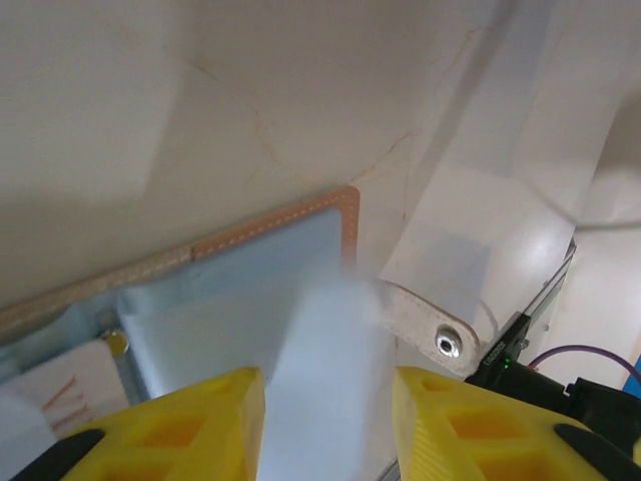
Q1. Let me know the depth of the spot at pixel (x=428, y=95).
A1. roughly 14.8 cm

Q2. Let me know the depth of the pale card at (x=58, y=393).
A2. roughly 7.3 cm

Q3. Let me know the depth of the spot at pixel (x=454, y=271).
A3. roughly 23.4 cm

